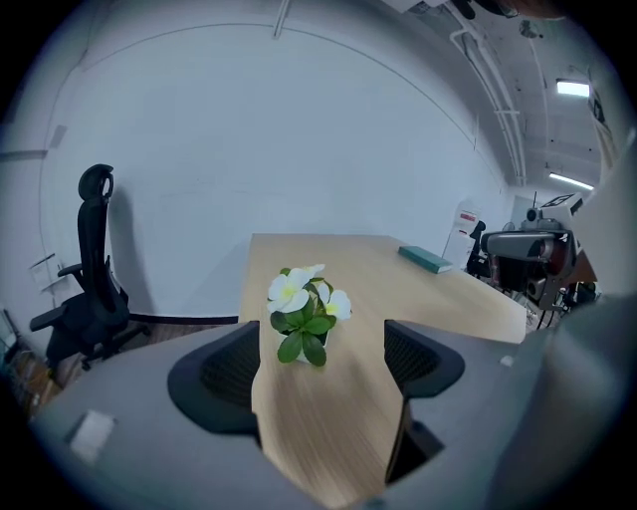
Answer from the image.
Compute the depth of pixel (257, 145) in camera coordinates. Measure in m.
about 0.634 m
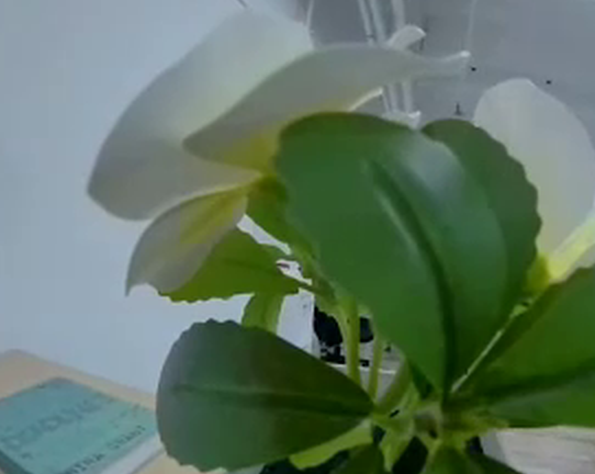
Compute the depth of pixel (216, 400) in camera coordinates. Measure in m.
about 0.087 m
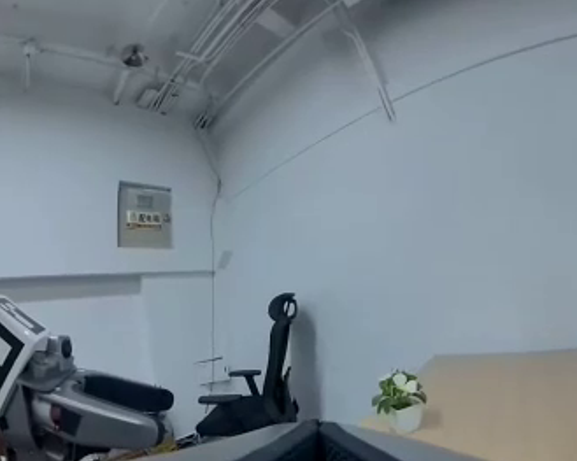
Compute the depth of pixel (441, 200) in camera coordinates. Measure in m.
about 1.137 m
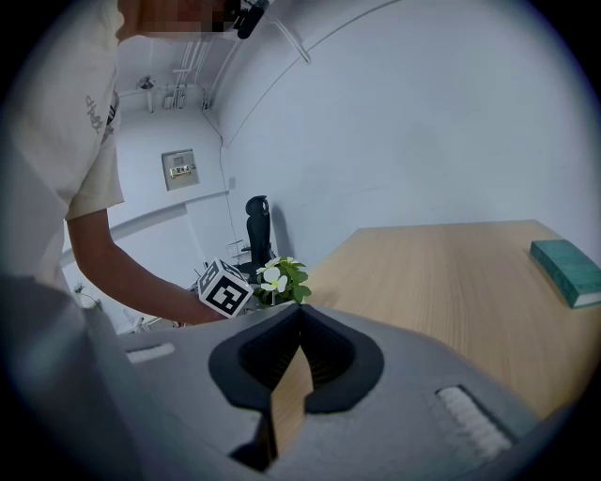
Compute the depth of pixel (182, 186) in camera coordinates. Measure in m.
about 1.509 m
